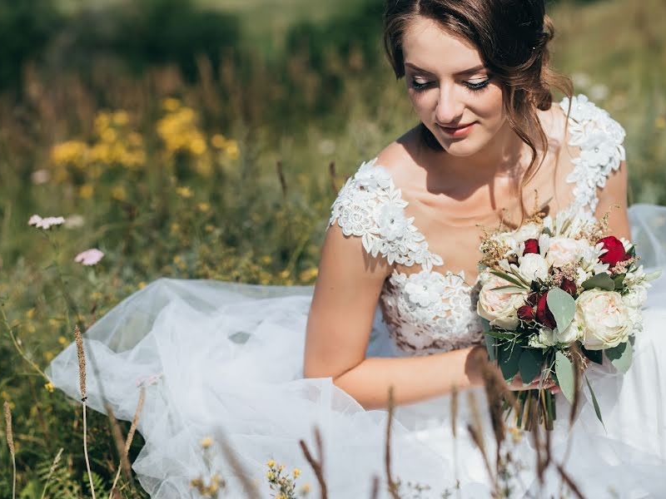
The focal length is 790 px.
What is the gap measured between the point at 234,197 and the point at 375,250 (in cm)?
190

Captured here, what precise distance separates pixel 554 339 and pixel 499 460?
0.75 meters

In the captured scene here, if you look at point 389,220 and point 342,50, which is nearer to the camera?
point 389,220

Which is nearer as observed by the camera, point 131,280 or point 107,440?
point 107,440

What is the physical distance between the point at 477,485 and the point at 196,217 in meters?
2.18

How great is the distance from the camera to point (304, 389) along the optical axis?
266 cm

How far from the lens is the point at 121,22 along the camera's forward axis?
12.2 meters

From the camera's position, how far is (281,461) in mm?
2427

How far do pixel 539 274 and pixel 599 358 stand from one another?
15.3 inches

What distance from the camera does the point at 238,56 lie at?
9342 mm

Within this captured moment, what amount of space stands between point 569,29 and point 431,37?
5.80 metres

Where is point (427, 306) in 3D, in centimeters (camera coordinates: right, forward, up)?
(32, 269, -19)

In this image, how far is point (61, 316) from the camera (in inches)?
131

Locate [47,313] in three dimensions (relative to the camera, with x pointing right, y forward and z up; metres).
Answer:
(-1.30, 3.63, -0.29)

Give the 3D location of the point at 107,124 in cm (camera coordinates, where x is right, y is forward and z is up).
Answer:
(-155, 545, 86)

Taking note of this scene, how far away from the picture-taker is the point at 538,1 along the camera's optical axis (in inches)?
95.8

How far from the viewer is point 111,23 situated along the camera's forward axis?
1221 cm

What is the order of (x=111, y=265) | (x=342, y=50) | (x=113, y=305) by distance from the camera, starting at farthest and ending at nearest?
(x=342, y=50), (x=111, y=265), (x=113, y=305)

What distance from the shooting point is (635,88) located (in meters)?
5.66

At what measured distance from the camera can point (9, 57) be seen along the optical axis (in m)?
8.96

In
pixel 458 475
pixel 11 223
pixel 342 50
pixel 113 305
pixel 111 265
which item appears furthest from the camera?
pixel 342 50

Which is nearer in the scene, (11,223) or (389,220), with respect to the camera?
(389,220)

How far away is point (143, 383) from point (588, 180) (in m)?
1.69
